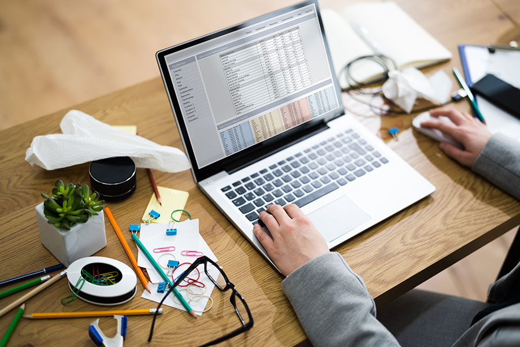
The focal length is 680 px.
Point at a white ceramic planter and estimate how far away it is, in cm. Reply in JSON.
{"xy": [72, 237], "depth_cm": 86.5}
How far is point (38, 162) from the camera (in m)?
1.01
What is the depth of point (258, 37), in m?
0.99
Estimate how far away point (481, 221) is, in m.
0.99
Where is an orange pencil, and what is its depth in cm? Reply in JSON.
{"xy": [127, 249], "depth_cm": 92.6}
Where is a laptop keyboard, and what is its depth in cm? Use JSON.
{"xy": [306, 175], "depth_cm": 102.3}
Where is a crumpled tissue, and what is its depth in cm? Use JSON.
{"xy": [99, 147], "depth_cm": 98.5}
